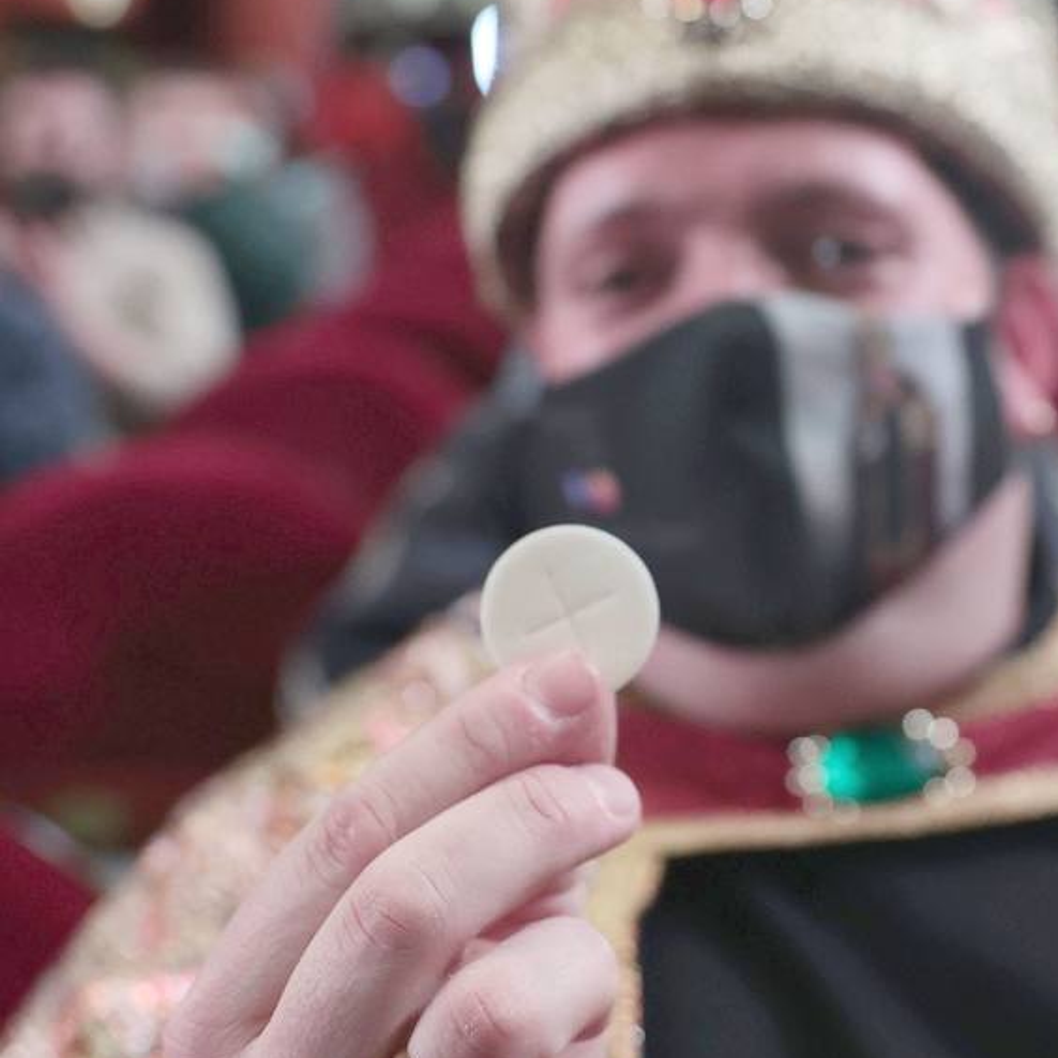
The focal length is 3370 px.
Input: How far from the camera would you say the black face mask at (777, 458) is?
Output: 1031 mm
